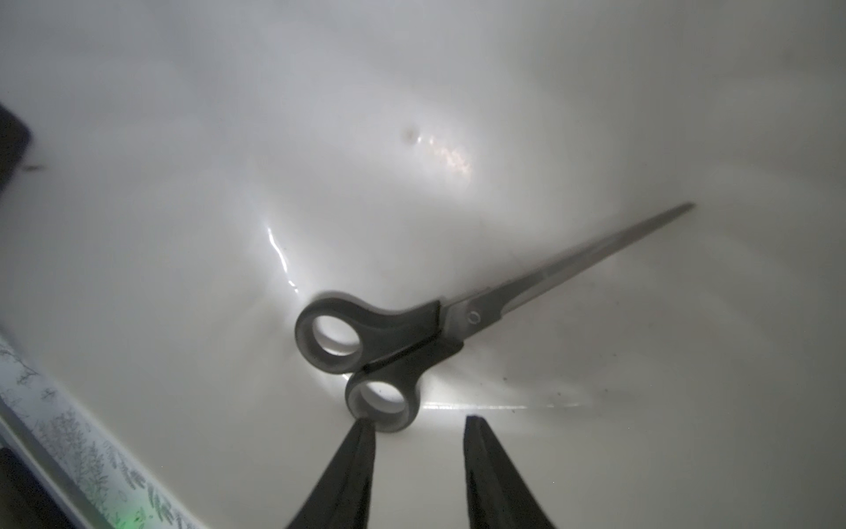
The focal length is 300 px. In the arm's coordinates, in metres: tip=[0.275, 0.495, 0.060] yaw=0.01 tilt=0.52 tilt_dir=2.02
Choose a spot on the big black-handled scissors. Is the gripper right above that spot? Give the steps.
Big black-handled scissors: pixel (410, 340)
Spot straight below the gripper: (441, 385)
Gap right in the image ~ -0.010 m
Gap up in the image ~ 0.022 m
Image right, in the arm's axes = (cos(yaw), sin(yaw)) = (cos(0.01), sin(0.01)) = (1.000, 0.010)
Image up, in the arm's axes = (-sin(yaw), cos(yaw)) = (-0.010, 1.000)
Move = gap right * image right + gap up * image up = -0.010 * (1.000, 0.010) + 0.022 * (-0.010, 1.000) = (-0.010, 0.022) m
Target = tip + move = (0.275, 0.495) + (-0.010, 0.022) = (0.265, 0.517) m
Distance to move = sqrt((-0.010)**2 + 0.022**2) = 0.024 m
Lined up (within 0.02 m)? 0.024 >= 0.02, so no
